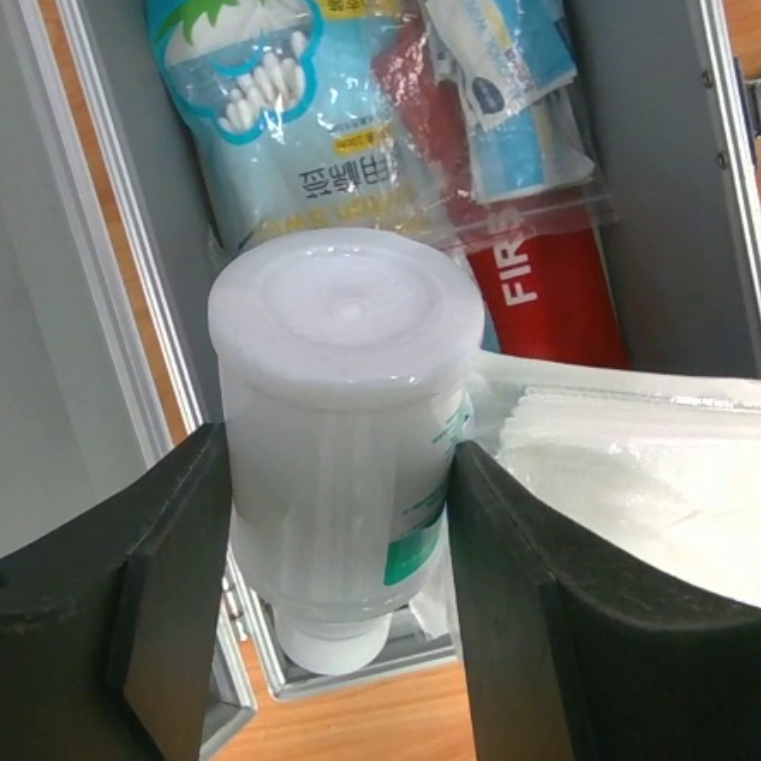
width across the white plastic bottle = 3.9 cm.
